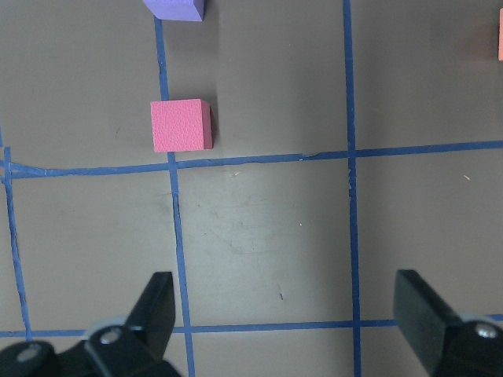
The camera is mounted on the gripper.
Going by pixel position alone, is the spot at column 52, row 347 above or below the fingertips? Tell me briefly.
The spot at column 52, row 347 appears below the fingertips in the photo.

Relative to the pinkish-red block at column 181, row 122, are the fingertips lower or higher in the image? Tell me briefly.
In the image, the fingertips appear lower than the pinkish-red block at column 181, row 122.

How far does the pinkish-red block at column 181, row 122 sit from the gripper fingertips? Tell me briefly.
I estimate 31.3 cm.

